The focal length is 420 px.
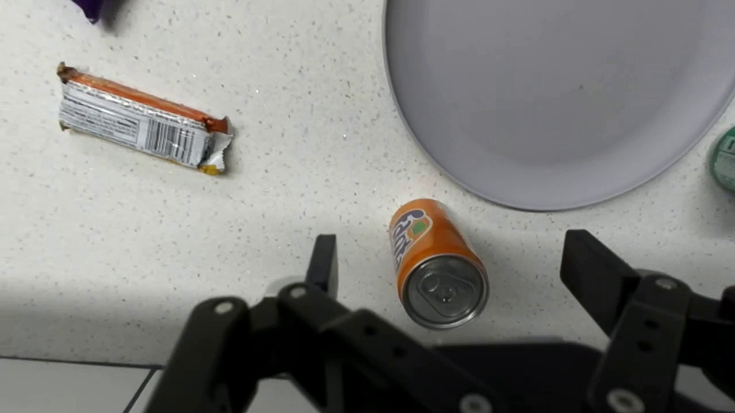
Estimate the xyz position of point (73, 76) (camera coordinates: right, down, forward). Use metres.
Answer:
(-0.210, -0.092, 0.297)

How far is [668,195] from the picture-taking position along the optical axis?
0.344 m

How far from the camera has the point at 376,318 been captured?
0.098 metres

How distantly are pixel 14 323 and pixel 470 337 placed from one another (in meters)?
0.409

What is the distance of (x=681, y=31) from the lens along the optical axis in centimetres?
30.2

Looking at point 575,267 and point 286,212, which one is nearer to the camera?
point 575,267

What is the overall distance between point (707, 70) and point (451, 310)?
0.863 feet

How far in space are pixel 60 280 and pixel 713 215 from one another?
1.814 feet

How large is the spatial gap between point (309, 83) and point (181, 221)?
15.4cm

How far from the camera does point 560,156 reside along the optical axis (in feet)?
1.087

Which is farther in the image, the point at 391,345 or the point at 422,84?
the point at 422,84

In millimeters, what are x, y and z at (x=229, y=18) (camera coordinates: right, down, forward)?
(-98, -132, 295)

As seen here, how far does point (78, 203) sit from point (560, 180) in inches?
15.18

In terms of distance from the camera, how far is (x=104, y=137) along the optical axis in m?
0.303

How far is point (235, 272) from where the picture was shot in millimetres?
361

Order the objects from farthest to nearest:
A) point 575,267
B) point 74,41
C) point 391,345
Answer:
point 74,41, point 575,267, point 391,345

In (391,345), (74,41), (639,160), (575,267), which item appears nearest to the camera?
(391,345)

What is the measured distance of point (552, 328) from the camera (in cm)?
38.6

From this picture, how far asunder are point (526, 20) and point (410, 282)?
0.203 meters

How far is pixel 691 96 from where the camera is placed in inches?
12.44

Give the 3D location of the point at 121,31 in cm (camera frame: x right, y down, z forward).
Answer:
(-17.5, -12.4, 29.6)

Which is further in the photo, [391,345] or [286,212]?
[286,212]

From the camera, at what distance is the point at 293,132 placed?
0.322 m
